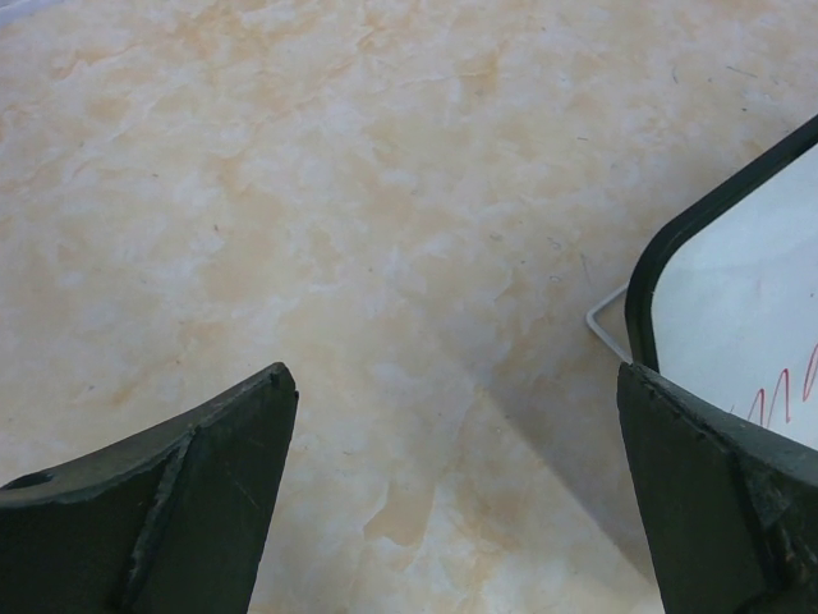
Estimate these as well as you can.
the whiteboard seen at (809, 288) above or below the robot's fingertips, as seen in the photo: Above.
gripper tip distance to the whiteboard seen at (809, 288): 0.127 m.
